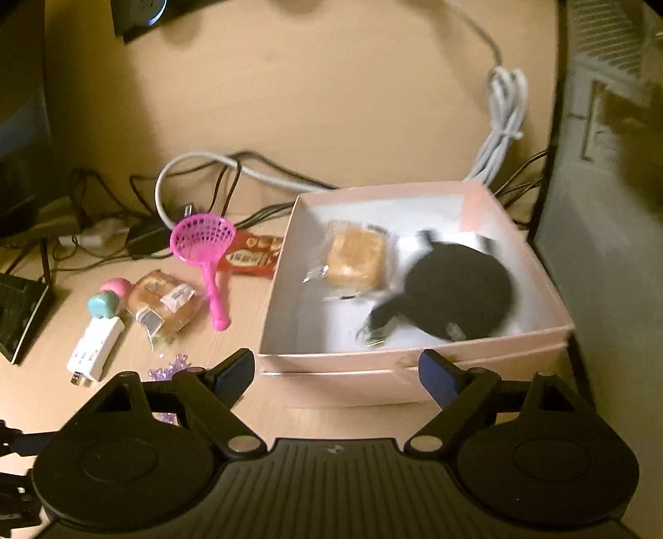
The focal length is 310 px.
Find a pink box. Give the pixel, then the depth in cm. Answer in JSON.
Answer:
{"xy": [286, 265], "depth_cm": 25.4}

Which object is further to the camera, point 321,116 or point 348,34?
point 321,116

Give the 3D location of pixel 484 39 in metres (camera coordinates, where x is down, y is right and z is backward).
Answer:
(-0.249, 0.151, -0.214)

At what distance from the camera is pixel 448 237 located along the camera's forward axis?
0.319m

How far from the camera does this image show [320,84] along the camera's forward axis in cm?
28.7

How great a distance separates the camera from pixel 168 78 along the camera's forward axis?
0.290m

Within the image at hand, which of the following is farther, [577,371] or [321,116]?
[321,116]

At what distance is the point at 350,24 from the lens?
234 mm

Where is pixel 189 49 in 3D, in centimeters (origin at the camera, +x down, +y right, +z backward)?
(-28.1, -17.5, -26.3)

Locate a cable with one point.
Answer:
(458, 290)

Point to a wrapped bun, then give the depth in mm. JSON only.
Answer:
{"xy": [356, 259], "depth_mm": 268}

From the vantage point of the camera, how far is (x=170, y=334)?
25.8cm

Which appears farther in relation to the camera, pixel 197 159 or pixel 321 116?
pixel 197 159

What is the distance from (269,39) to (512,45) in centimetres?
25.9

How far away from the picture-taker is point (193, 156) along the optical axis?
347mm

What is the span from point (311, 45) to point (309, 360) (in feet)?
1.004

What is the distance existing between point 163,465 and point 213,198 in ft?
1.379

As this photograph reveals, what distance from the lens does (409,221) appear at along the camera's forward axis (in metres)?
0.314

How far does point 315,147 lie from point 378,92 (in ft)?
0.329

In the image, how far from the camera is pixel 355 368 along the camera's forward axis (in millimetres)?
173
